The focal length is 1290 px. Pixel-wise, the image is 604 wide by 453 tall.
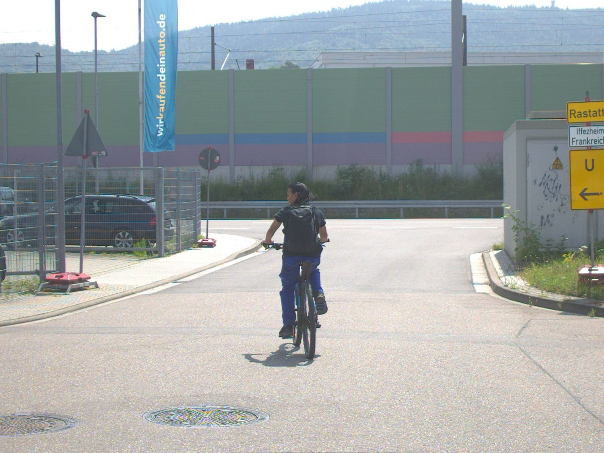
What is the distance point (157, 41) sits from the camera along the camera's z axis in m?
42.8

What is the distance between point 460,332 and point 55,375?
17.9 feet

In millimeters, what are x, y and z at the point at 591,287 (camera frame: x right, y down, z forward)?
(4163, 876, 18531)

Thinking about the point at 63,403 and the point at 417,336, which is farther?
the point at 417,336

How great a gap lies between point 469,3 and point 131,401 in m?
52.5

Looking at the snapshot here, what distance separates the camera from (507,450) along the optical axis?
7824 millimetres

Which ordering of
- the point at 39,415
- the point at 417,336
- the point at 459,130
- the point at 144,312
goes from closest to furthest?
the point at 39,415 < the point at 417,336 < the point at 144,312 < the point at 459,130

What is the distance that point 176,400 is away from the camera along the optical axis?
9.41 meters

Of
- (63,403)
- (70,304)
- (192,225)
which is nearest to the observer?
(63,403)

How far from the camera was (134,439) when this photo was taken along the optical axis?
315 inches

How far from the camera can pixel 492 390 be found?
33.1 ft

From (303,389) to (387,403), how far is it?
0.83 m

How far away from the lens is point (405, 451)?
25.2 ft

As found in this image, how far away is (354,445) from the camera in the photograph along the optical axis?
25.5 ft

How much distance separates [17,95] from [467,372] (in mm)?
54997

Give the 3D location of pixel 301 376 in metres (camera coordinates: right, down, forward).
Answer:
(0.00, 1.23, 10.72)

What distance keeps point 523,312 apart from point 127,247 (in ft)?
53.3

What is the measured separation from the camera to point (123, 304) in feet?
62.3

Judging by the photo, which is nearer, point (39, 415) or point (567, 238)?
point (39, 415)

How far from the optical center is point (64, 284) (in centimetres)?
2133

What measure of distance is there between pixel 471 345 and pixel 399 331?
1.49 meters

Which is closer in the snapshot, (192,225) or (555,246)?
(555,246)

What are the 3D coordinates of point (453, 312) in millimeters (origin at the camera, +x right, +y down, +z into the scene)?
(2041, 1140, 17343)
